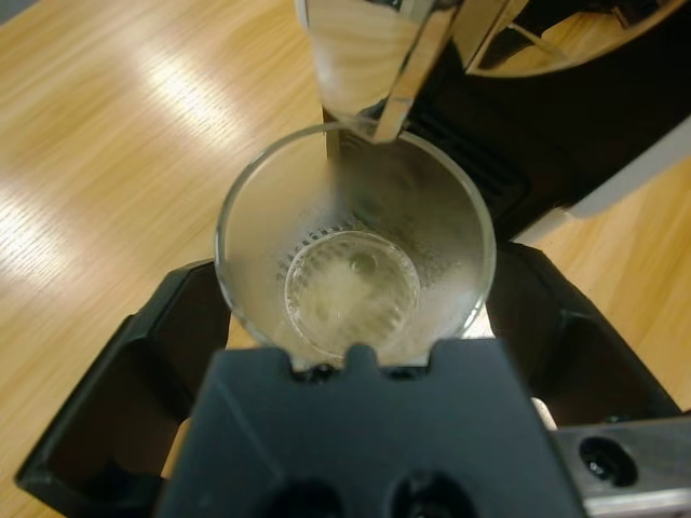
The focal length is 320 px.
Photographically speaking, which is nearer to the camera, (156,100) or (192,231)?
(192,231)

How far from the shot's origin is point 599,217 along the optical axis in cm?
21.2

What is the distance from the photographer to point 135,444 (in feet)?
0.23

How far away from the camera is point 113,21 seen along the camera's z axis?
0.806 feet

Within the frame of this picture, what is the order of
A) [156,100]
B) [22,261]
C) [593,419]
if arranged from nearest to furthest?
[593,419] → [22,261] → [156,100]

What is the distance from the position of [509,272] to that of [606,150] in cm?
4.3

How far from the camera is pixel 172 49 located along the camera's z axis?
238mm

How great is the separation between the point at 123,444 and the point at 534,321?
0.10 metres

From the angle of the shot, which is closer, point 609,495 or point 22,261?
point 609,495

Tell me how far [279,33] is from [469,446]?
30.4 centimetres

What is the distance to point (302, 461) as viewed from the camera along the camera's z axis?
4.3 cm

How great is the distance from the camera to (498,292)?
105 mm

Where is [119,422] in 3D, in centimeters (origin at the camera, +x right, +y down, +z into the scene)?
(-5.0, 3.0, 6.8)

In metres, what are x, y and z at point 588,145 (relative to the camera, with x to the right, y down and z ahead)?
(0.048, -0.027, 0.064)

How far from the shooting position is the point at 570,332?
76 mm

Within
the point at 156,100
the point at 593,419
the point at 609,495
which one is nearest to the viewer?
the point at 609,495

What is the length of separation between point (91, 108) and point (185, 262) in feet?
0.46

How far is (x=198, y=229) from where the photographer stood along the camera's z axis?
0.20 meters

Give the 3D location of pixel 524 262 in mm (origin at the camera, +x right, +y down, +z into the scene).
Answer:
(50, -5, 93)

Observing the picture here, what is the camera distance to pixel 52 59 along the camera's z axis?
0.760 feet

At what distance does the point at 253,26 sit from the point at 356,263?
0.24 metres

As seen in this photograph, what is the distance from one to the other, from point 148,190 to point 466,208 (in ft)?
0.66

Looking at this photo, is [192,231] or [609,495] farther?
[192,231]
